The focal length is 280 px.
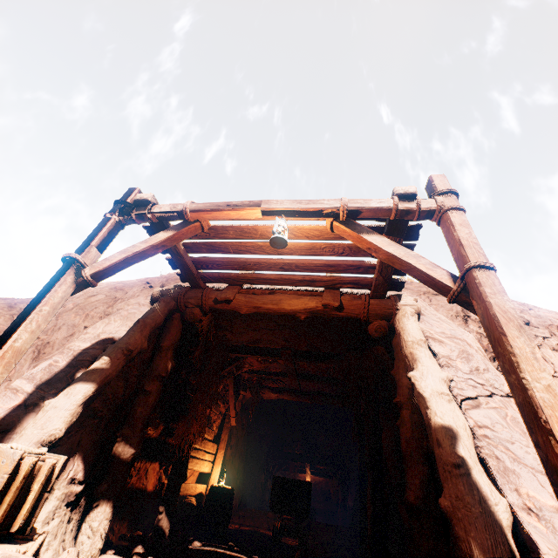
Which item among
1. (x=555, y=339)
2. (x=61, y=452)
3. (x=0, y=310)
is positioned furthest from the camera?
(x=0, y=310)

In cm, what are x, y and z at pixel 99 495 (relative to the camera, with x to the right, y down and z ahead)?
(-270, 326, 420)

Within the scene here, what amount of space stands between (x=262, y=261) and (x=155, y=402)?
10.7ft

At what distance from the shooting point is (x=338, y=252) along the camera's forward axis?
4.77m

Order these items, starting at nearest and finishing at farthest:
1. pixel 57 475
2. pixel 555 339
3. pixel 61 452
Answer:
pixel 57 475
pixel 61 452
pixel 555 339

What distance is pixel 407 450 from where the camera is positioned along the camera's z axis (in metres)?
4.11

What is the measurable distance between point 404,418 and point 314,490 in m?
19.1

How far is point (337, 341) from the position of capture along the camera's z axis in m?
6.94

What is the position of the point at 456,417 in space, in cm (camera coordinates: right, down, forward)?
(201, 156, 316)

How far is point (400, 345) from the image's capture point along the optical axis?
14.8 feet

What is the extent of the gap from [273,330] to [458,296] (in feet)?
15.4

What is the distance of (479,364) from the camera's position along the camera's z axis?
4.12 meters

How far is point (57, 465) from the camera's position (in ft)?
8.86

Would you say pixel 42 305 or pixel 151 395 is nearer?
pixel 42 305

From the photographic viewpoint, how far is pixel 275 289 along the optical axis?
6109mm

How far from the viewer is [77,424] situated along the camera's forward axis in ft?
13.2

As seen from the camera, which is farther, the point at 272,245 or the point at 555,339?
the point at 555,339

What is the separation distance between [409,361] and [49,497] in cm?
506

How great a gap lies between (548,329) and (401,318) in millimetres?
3111

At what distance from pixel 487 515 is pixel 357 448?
471 inches

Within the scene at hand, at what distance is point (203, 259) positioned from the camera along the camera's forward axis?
550 centimetres

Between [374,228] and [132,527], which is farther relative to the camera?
[132,527]

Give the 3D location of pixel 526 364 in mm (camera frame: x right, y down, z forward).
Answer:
(1962, 682, 2215)
